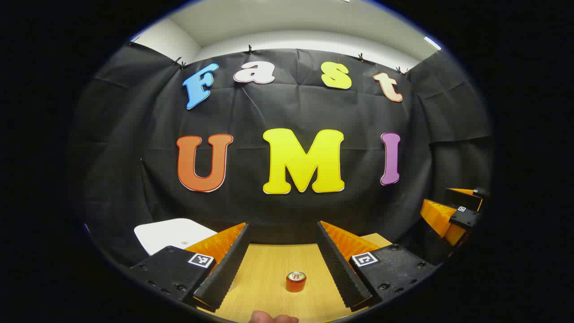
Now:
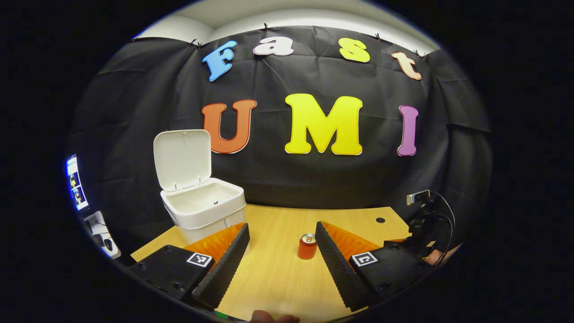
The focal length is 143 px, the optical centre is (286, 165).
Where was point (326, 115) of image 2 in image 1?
[306, 151]
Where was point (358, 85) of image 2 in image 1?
[339, 114]
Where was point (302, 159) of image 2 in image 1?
[281, 198]
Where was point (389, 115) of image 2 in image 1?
[370, 145]
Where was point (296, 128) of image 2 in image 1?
[274, 168]
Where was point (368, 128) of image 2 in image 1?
[349, 161]
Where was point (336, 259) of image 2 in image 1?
on the gripper
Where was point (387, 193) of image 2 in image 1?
[372, 221]
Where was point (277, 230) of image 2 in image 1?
[262, 271]
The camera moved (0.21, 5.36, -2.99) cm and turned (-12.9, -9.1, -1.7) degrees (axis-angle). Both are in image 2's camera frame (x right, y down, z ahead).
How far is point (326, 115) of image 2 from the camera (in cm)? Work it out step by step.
Same point in image 1: (306, 151)
Lens distortion: too large to triangulate
Depth by eye ≈ 56.7 cm
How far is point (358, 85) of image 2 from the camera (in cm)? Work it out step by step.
Same point in image 1: (339, 114)
Lens distortion: too large to triangulate
Depth by eye ≈ 50.2 cm
